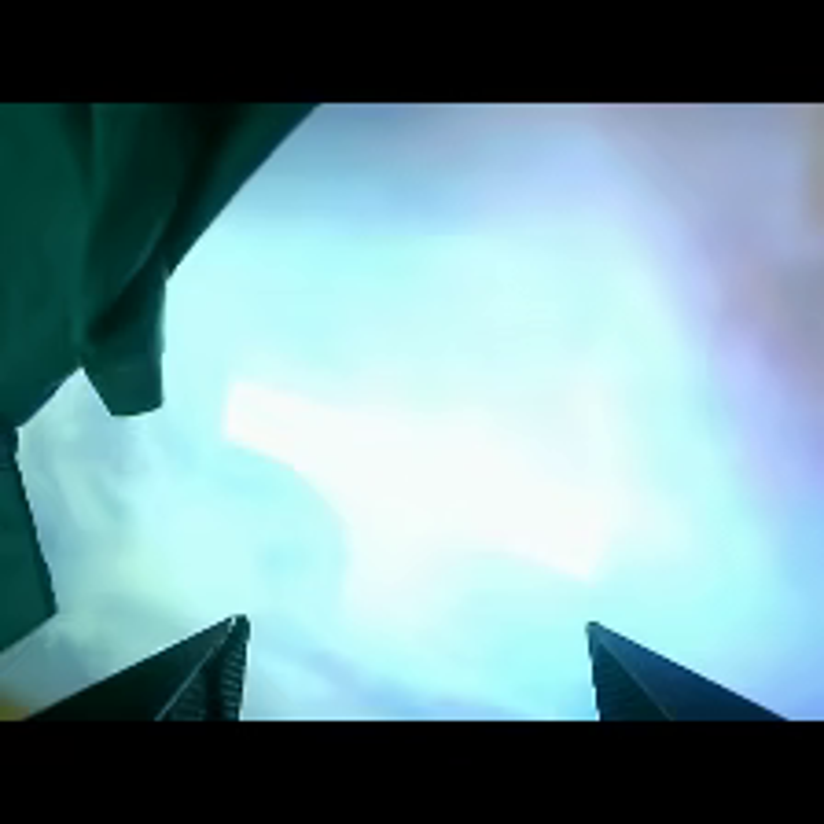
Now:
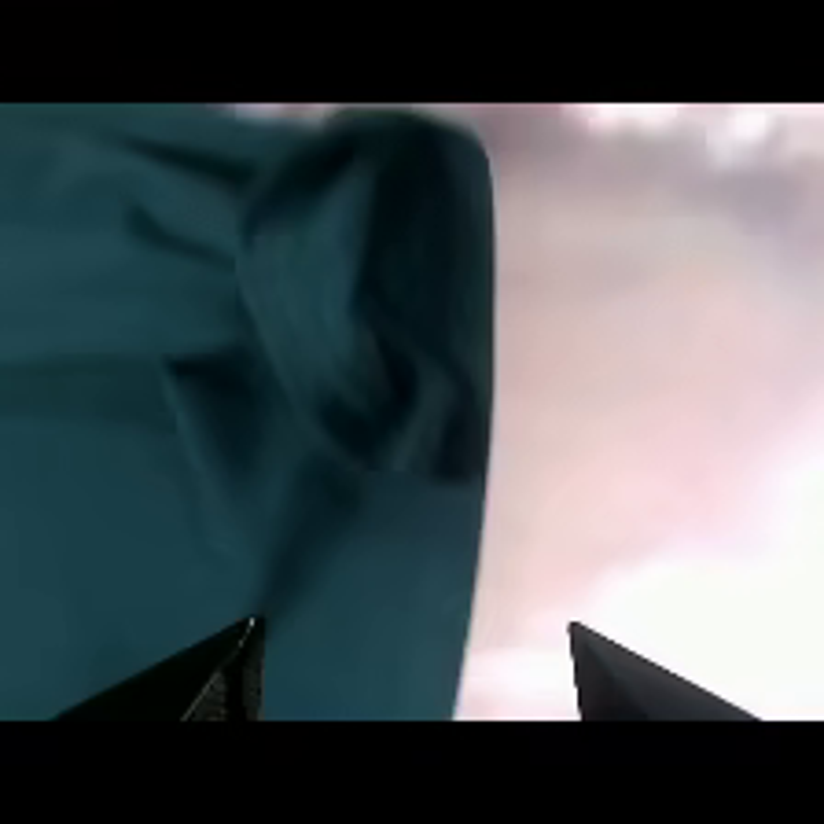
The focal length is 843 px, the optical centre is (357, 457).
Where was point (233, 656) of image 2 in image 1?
on the gripper
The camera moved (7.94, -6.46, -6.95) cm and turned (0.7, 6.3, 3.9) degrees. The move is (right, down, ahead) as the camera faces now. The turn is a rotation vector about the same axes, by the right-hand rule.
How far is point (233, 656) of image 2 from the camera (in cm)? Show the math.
Same point in image 1: it moves with the camera, so can't triangulate
Estimated depth ≈ 16.9 cm
